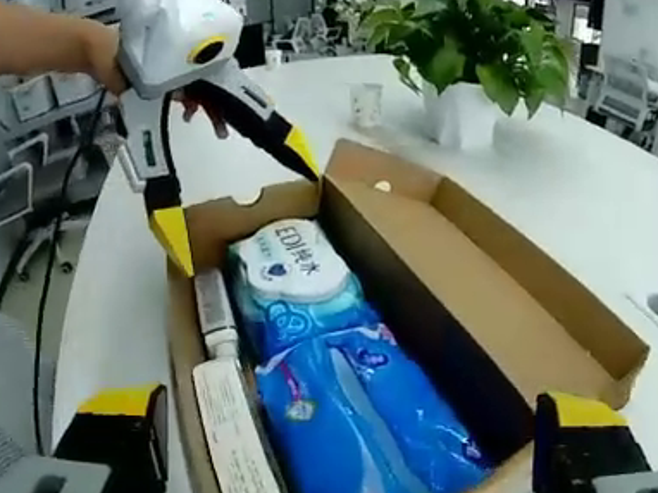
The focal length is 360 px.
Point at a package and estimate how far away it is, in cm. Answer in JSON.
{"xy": [295, 290], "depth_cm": 25.1}
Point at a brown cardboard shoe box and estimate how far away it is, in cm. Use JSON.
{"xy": [502, 328], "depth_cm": 21.5}
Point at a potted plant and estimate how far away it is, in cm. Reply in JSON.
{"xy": [483, 52], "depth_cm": 49.9}
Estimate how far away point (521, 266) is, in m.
0.321
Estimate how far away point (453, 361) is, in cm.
19.8
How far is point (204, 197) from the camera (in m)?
0.498
